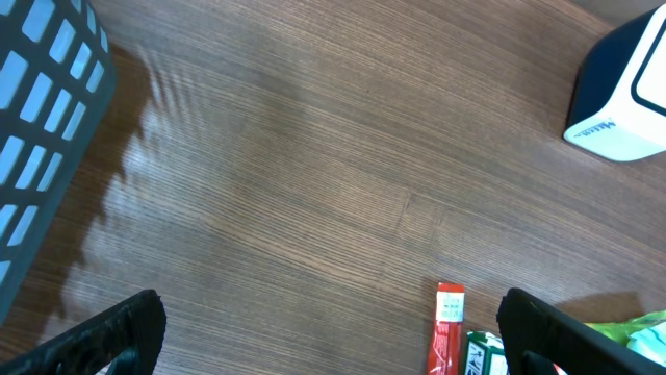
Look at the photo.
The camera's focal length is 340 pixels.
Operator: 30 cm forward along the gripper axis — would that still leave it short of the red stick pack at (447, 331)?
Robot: No.
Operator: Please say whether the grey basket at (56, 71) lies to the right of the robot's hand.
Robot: No.
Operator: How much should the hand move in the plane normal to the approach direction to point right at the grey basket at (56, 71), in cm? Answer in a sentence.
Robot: It's 15.8 cm left and 4.8 cm up in the gripper's frame.
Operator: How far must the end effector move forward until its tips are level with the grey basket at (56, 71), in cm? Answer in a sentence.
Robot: Along where the gripper points, the separation between its tips and the grey basket at (56, 71) is 12.9 cm.
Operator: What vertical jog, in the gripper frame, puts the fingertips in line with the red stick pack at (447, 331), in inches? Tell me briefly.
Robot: You'd move 6.9 in down.
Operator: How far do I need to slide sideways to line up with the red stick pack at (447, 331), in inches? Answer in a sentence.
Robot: Compared with the fingertips, the red stick pack at (447, 331) sits off to the side by 4.0 in right.
